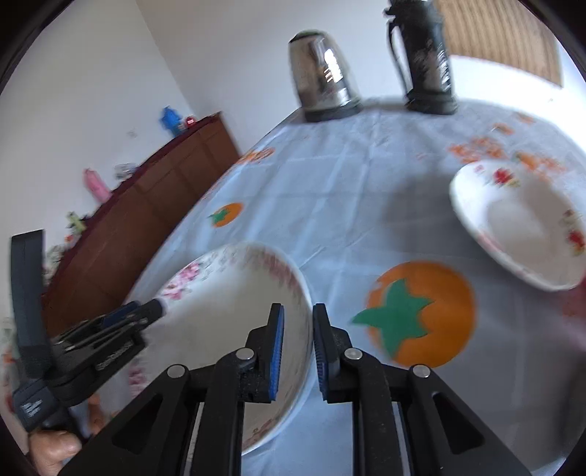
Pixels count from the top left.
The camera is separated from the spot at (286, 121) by 57.6 centimetres.
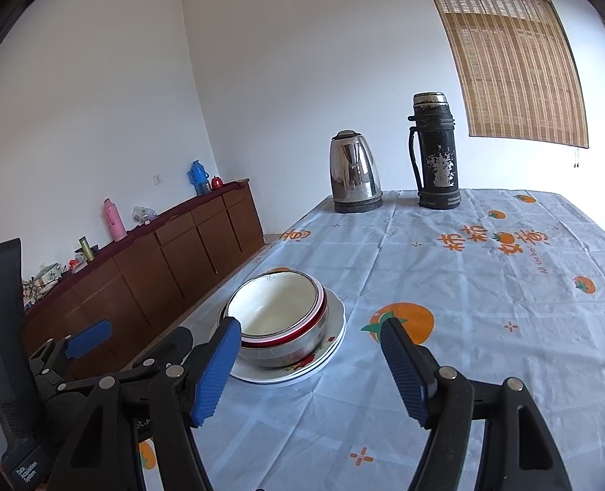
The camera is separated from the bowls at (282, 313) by 31.1 centimetres.
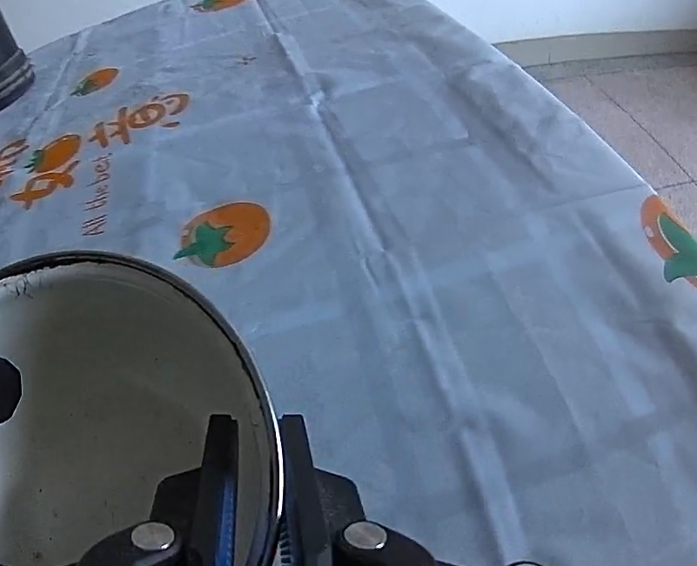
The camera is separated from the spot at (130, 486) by 13.0 centimetres.
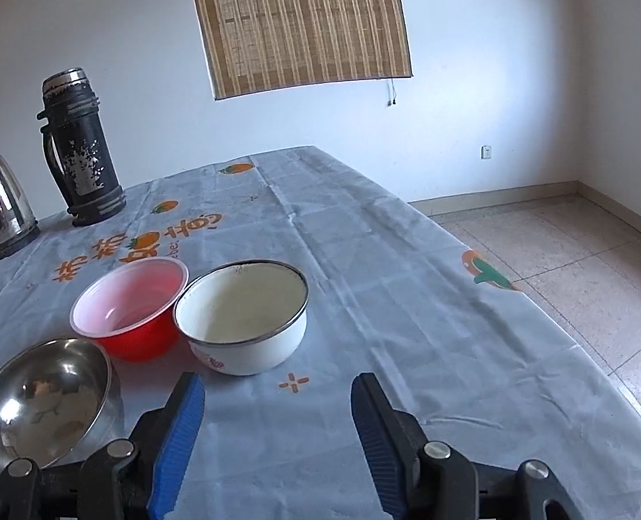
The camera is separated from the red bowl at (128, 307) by 31.5 centimetres.
